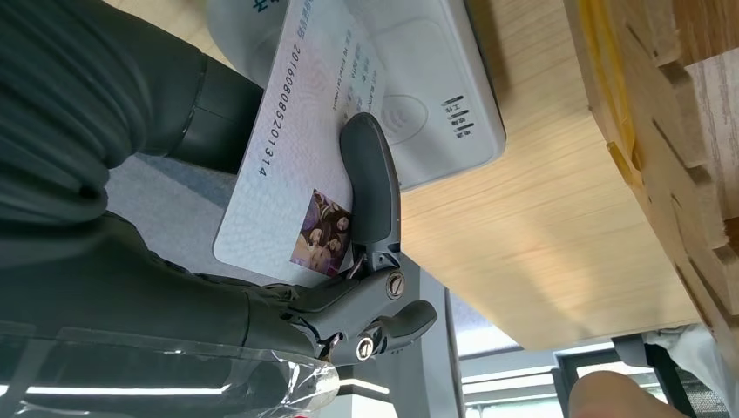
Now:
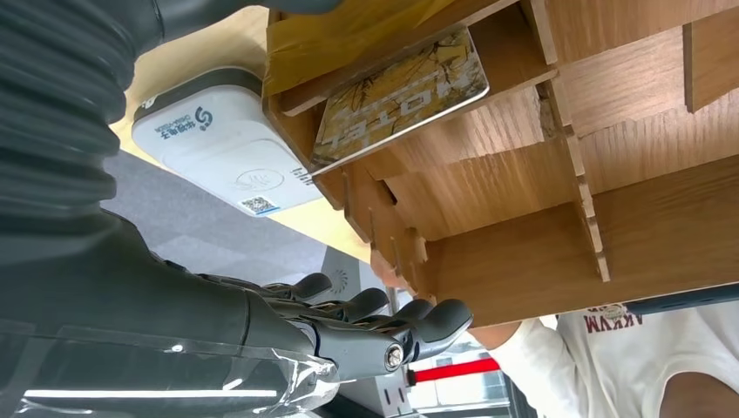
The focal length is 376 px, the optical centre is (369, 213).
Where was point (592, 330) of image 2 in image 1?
out of view
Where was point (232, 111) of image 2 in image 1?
out of view
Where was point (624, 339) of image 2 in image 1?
out of view
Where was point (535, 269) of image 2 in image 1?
out of view
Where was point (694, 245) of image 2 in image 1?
out of view
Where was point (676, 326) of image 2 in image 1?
out of view
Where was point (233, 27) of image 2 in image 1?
out of view
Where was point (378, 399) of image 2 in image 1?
out of view
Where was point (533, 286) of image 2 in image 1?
out of view
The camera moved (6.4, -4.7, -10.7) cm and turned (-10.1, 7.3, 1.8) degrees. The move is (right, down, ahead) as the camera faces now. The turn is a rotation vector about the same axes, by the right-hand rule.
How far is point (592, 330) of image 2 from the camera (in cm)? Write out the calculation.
Same point in image 1: out of view, so can't triangulate
Estimated depth ≈ 69.4 cm
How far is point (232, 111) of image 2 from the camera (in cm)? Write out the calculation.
Same point in image 1: out of view, so can't triangulate
Estimated depth ≈ 20.3 cm
